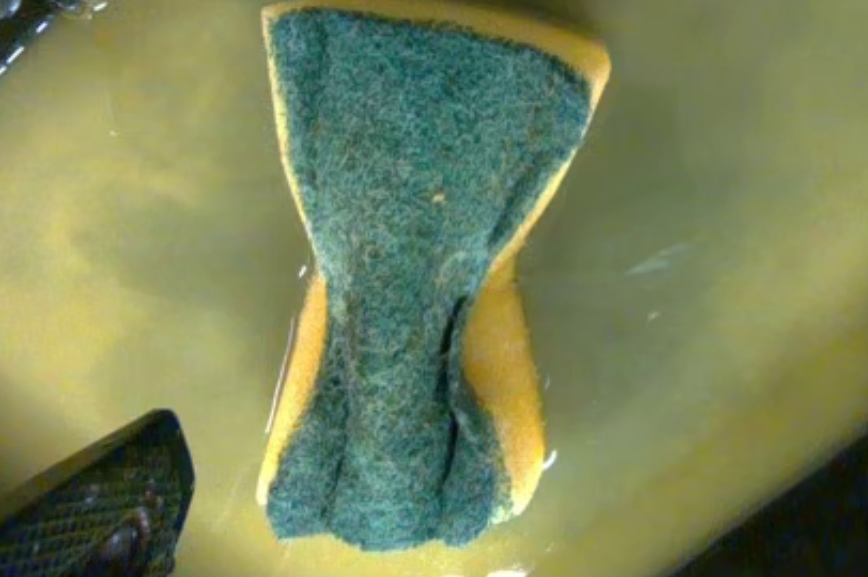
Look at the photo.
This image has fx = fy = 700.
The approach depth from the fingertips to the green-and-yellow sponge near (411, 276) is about 23 millimetres.
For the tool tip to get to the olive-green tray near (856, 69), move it 62 millimetres right, 36 millimetres up and 60 millimetres forward.
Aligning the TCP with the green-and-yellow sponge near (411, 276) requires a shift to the left.
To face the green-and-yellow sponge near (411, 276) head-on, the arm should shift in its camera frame up.
